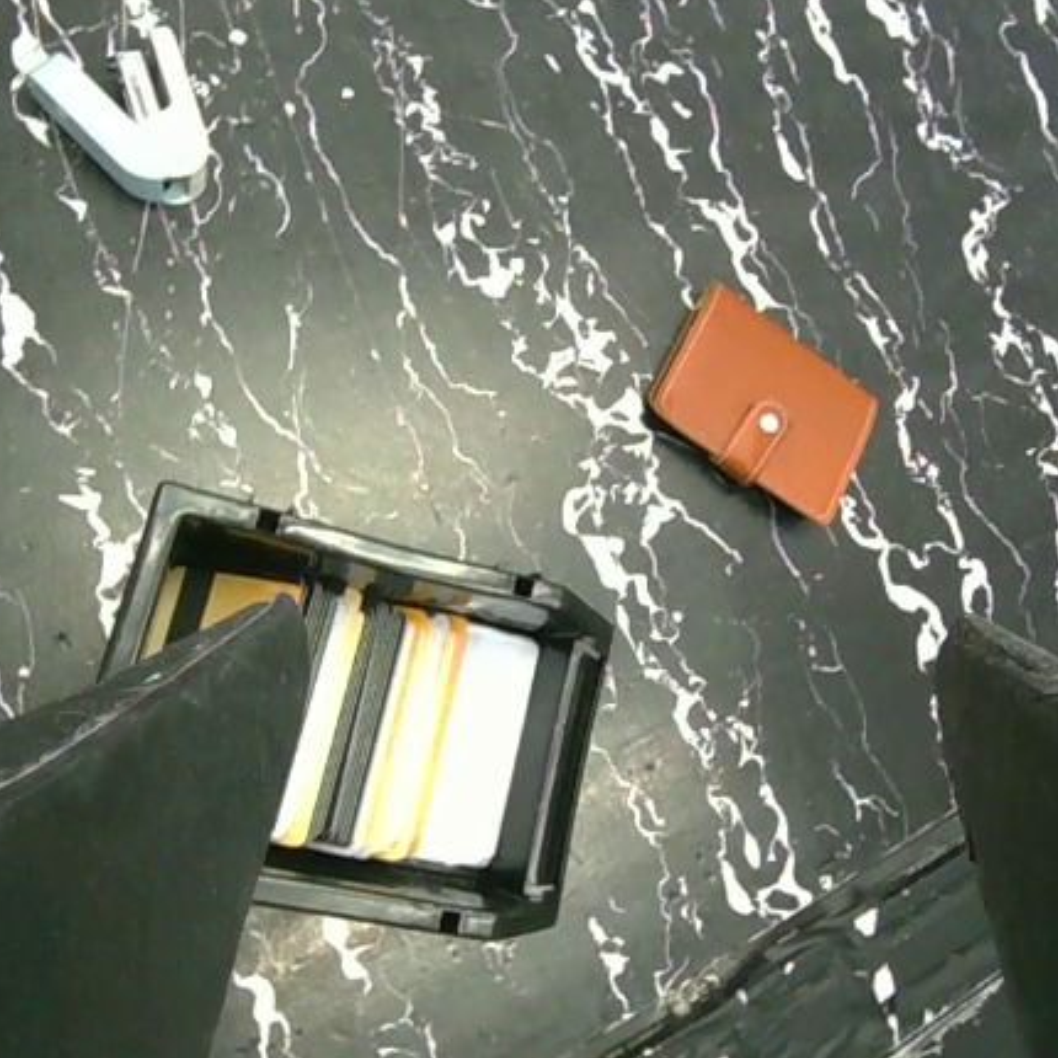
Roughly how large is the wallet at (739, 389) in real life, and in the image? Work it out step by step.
Real size ≈ 10.6 cm
Edges: (678, 343), (851, 472)
Size in the image = √((851 - 678)² + (472 - 343)²) = 216 px
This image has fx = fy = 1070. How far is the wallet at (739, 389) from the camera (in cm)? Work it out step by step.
Distance = focal length × real size / size in the image = 1070 × 10.6 / 216 = 52.5 cm
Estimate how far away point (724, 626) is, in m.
0.493
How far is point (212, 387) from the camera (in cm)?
41.8
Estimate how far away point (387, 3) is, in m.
0.477
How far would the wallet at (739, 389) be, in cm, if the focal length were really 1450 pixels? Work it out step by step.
Distance = focal length × real size / size in the image = 1450 × 10.6 / 216 = 71.2 cm
